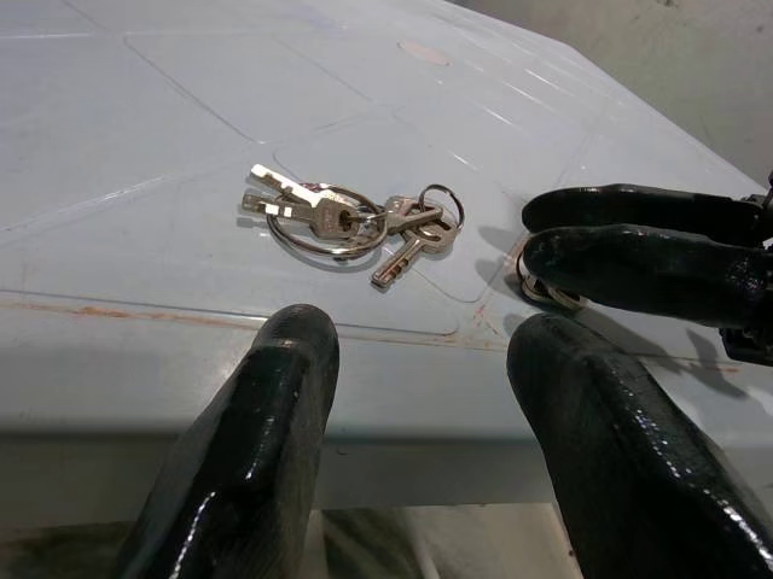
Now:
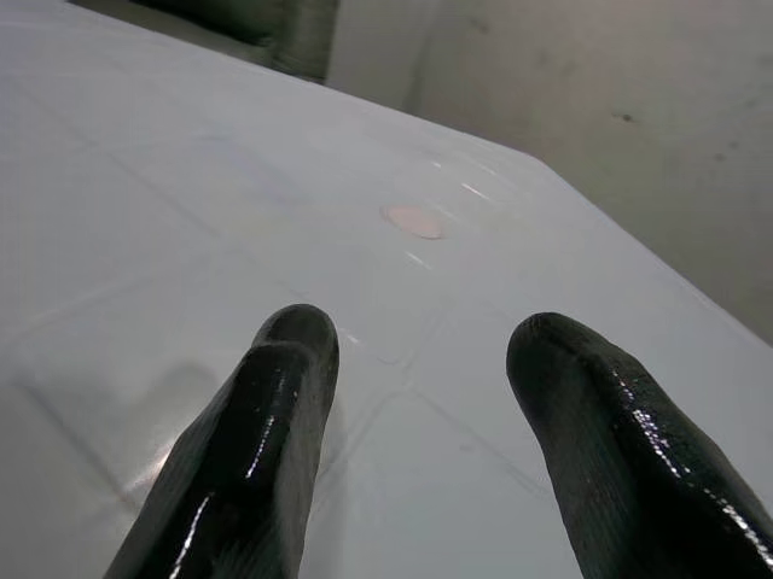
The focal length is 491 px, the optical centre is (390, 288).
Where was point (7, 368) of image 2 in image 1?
[77, 51]
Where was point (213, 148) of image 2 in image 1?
out of view
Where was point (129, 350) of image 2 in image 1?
[156, 60]
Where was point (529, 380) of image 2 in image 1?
on the gripper
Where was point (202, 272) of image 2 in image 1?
[210, 39]
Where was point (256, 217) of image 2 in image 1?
[257, 24]
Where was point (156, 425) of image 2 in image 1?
[173, 89]
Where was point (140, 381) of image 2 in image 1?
[163, 72]
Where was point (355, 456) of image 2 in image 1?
[312, 127]
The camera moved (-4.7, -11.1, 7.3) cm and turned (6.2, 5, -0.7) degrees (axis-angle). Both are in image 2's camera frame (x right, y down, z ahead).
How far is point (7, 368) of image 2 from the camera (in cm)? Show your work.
In image 1: (77, 51)
Lens distortion: small
Without the rotation = (77, 51) rotated by (-6.2, -5, 0.7) degrees = (33, 97)
Parallax in y = 97 - 368 = -271 px
Pixels from centre = 97 - 288 = -191 px
Depth = (focal length × move down - pixels from centre × move ahead) / parallax = (491 × (-11.1) - (-191) × 7.3) / (-271) = (-5450.1 - (-1394.3)) / (-271) = -4055.8 / (-271) = 15.0 cm
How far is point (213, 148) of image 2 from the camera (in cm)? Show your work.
In image 1: out of view, so can't triangulate
Depth by eye ≈ 33.8 cm
